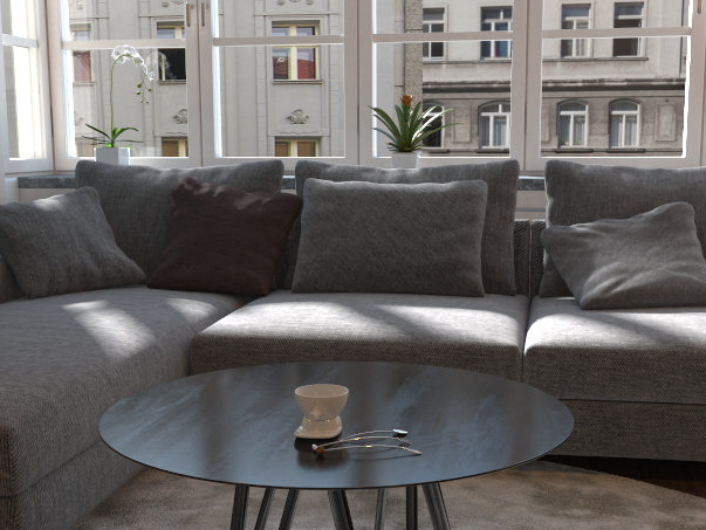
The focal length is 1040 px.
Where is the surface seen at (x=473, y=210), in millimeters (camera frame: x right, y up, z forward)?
(411, 186, 3539)

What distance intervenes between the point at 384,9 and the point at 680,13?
52.6 feet

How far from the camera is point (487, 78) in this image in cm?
5866

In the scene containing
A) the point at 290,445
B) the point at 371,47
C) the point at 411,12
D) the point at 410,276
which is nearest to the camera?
the point at 290,445

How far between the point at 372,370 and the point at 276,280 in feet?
5.71

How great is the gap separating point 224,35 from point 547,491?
61411mm

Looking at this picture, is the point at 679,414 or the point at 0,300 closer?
the point at 679,414

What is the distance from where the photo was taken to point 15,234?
3.53 m

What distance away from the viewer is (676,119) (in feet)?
179

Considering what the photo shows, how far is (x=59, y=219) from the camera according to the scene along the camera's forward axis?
11.9 ft

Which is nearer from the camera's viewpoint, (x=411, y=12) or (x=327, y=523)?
(x=327, y=523)

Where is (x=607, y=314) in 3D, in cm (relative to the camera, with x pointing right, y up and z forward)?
(76, -15, 310)

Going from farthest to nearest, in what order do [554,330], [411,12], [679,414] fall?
1. [411,12]
2. [554,330]
3. [679,414]

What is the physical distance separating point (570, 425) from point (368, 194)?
194 cm

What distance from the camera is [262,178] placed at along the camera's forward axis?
151 inches

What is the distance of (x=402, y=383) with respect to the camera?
6.84 ft

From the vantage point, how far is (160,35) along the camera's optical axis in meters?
62.9

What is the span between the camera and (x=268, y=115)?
6183cm

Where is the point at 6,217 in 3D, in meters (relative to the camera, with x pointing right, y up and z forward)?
(-1.19, 0.16, 3.57)

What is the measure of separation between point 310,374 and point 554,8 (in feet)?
189

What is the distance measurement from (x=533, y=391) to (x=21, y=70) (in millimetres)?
37775

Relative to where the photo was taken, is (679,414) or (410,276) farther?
(410,276)

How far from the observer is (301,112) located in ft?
201
